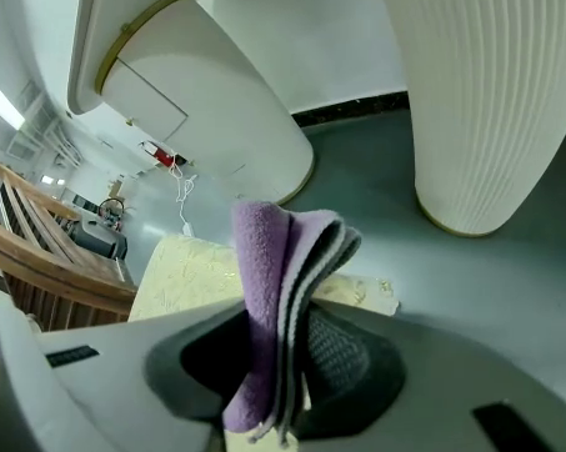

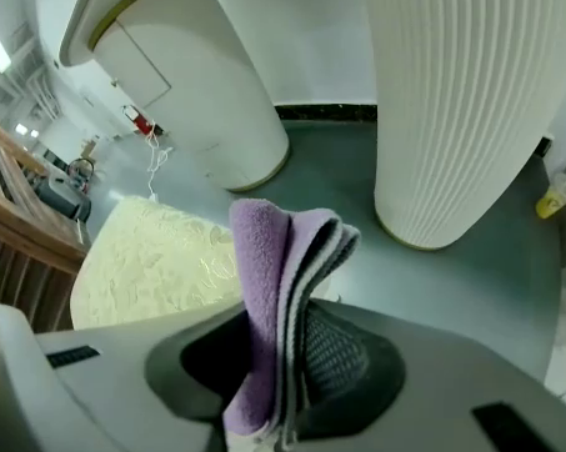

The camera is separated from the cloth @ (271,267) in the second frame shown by 8.6 cm.
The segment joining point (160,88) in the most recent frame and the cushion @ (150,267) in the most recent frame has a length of 46.8 cm.
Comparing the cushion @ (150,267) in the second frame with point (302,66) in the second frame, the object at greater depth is point (302,66) in the second frame.
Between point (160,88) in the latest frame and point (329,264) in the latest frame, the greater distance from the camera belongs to point (160,88) in the latest frame.
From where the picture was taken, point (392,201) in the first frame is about 51.9 cm away.
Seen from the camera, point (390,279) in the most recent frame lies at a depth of 44.6 cm.
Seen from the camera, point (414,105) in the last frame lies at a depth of 18.0 cm.
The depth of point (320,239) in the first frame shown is 9.3 cm.
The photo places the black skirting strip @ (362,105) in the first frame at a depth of 65.9 cm.
